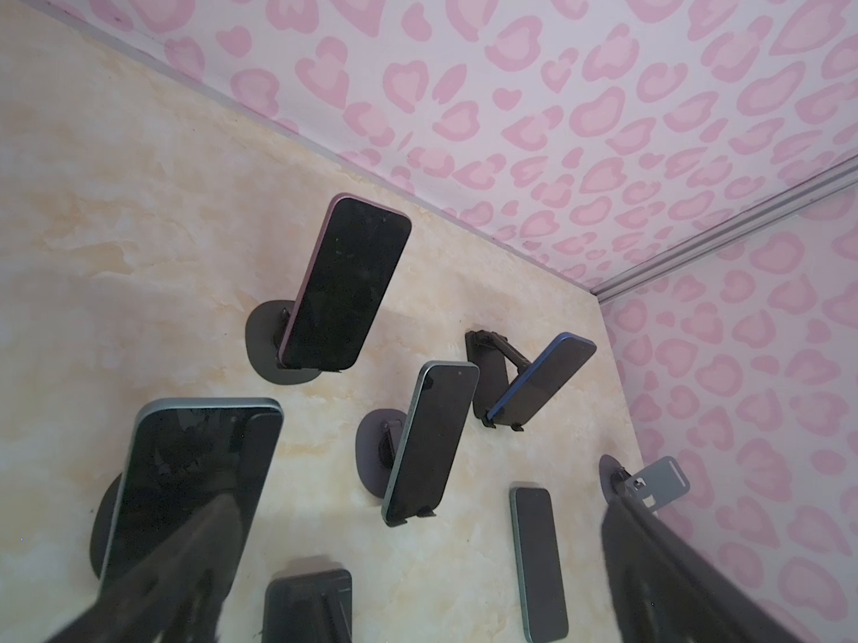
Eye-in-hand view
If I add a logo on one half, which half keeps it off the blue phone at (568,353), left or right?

left

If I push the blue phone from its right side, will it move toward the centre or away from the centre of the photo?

toward the centre

